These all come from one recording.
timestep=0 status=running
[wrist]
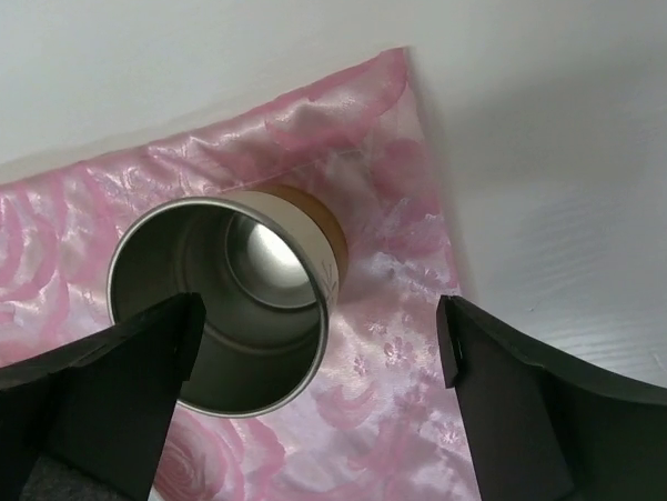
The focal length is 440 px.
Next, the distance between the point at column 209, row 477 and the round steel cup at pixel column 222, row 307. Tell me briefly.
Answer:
roughly 13.3 cm
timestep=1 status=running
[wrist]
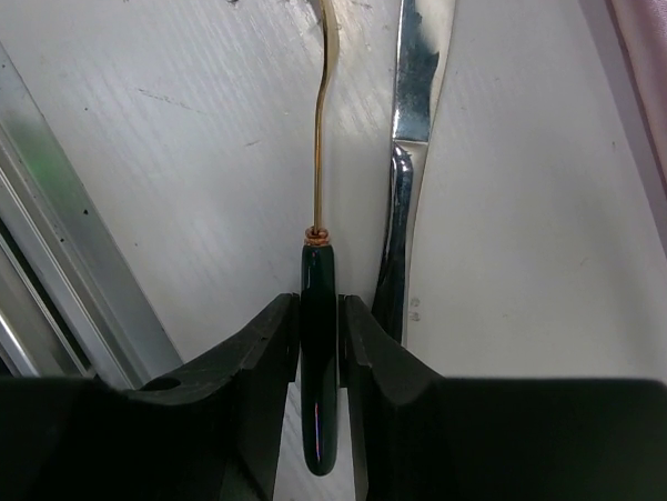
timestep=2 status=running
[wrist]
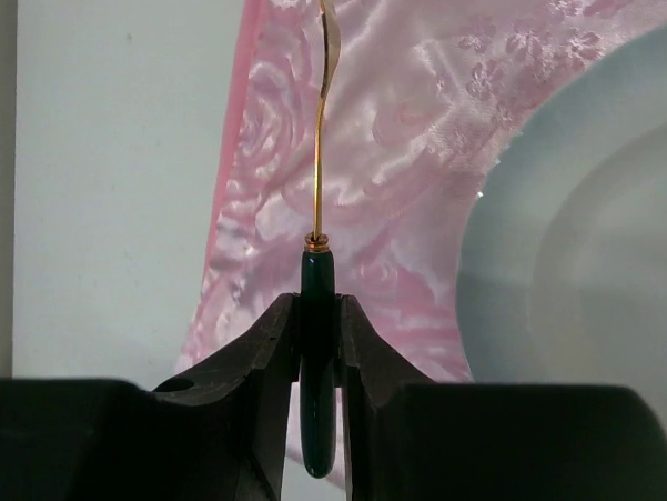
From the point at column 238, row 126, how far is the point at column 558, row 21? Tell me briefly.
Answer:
I'd say 18.8 cm.
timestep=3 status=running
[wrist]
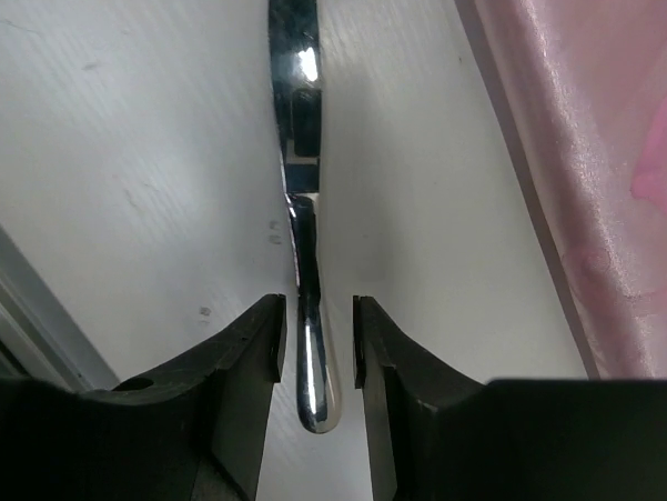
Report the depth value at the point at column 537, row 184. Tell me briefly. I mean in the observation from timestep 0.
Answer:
It's roughly 18.6 cm from the lens.
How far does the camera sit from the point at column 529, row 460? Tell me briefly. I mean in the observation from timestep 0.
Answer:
About 8.4 cm from the camera.
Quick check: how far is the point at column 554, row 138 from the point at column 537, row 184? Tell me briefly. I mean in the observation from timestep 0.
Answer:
Close to 2.0 cm.
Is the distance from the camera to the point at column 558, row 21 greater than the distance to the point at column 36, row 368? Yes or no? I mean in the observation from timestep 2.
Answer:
No.
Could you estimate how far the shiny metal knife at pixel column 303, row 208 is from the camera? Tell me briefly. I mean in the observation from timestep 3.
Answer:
Roughly 14.9 cm from the viewpoint.
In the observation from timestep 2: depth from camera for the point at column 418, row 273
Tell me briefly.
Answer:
I'd say 23.7 cm.
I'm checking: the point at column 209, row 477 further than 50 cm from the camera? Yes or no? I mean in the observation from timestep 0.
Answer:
No.
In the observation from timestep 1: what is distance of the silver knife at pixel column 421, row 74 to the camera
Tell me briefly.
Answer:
The depth is 13.5 cm.
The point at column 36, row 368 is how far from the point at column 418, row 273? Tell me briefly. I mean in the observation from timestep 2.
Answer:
About 44.1 cm apart.
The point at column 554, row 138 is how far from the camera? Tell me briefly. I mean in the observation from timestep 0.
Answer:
About 18.1 cm from the camera.
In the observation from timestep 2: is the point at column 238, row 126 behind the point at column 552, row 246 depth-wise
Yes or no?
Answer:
Yes.
